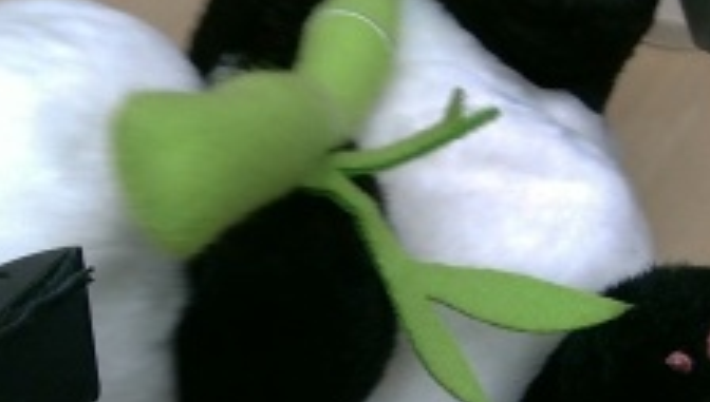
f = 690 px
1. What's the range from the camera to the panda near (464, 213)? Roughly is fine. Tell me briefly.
Maybe 129 mm.
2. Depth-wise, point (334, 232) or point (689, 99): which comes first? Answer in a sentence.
That's point (334, 232).
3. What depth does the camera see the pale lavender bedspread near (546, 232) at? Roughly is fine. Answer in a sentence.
I can't tell, because I don't see any pale lavender bedspread.
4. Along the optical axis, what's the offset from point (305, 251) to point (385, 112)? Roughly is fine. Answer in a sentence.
The gap is 22 mm.
